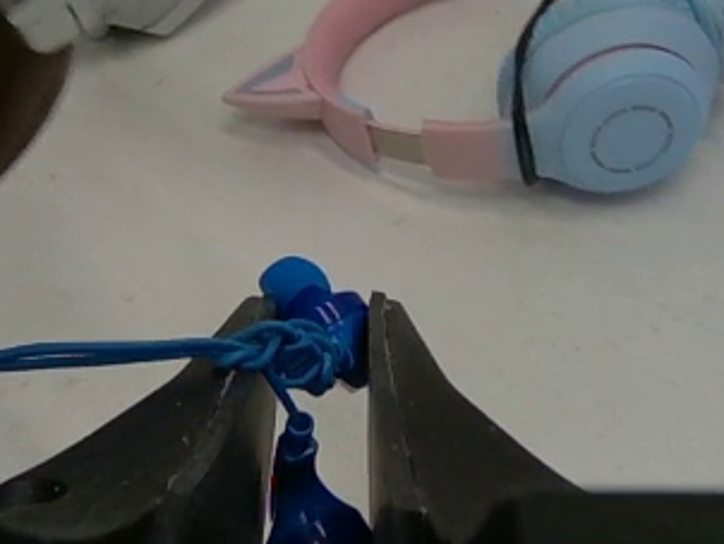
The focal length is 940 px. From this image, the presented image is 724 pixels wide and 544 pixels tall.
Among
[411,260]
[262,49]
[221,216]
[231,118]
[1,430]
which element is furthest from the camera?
[262,49]

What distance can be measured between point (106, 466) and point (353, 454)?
0.26 m

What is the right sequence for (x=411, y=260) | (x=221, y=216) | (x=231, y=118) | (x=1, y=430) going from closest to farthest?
(x=1, y=430) < (x=411, y=260) < (x=221, y=216) < (x=231, y=118)

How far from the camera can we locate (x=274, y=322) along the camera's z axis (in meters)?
0.13

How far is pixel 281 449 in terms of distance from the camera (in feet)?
0.44

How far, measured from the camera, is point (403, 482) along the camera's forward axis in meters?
0.08

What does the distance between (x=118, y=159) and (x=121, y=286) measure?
0.08 metres

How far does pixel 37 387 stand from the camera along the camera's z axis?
36.7cm

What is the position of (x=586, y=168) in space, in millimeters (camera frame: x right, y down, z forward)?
(91, -42, 380)

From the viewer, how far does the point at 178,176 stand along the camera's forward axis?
1.449 feet

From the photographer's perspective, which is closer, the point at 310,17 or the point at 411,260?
the point at 411,260

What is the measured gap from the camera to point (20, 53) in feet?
0.55

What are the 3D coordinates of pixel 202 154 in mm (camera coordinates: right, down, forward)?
(-77, -57, 451)

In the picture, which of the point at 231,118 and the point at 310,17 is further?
the point at 310,17

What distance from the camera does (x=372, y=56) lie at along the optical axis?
0.49 metres

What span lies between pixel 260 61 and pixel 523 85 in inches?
6.92

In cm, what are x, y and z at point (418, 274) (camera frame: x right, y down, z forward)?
(2.3, 0.1, 38.9)

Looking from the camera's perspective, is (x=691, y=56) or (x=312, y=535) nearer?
(x=312, y=535)

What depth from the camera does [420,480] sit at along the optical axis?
0.261 feet

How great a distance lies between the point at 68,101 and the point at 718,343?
0.34m

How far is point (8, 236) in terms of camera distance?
16.74 inches

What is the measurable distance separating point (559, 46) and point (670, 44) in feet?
0.14

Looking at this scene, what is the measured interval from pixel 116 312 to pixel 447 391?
0.30 meters
